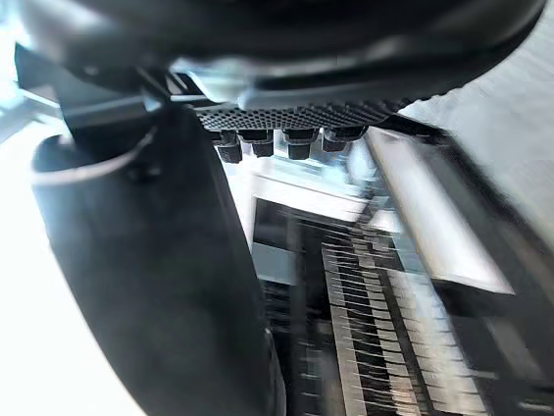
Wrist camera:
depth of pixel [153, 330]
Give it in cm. 5.7 cm.
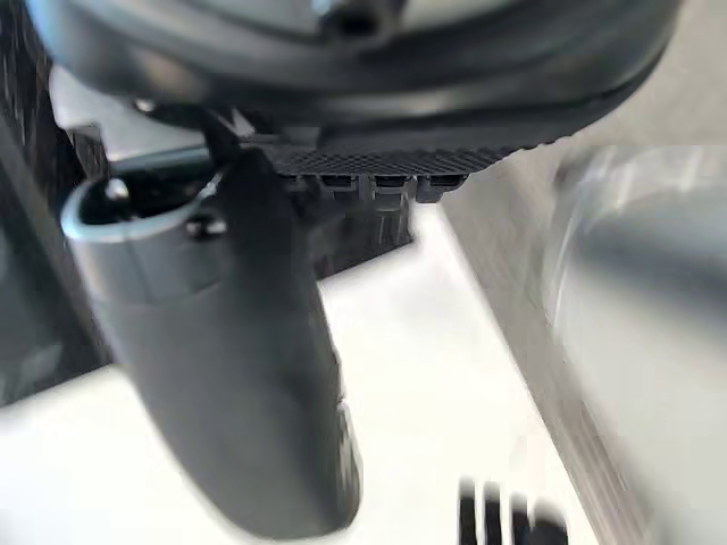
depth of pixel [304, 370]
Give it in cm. 6.1 cm.
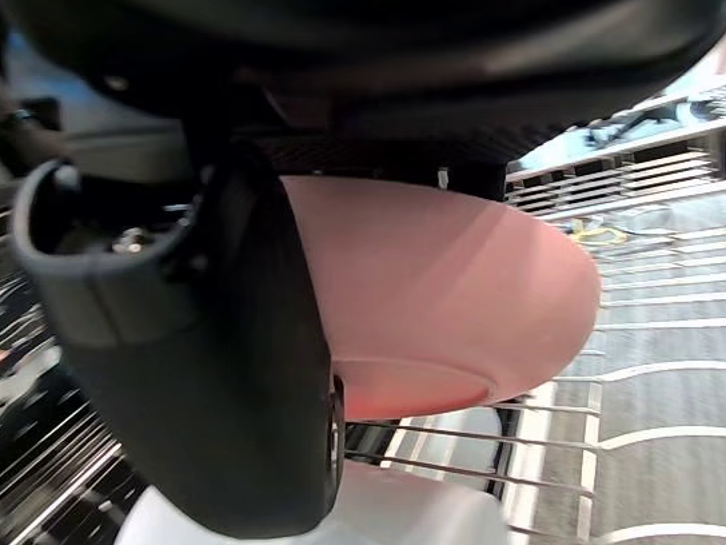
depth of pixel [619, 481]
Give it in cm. 21.6 cm.
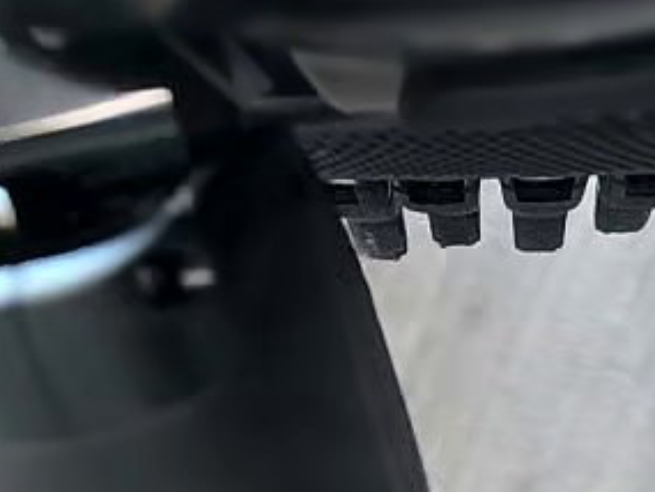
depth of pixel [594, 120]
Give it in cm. 6.5 cm.
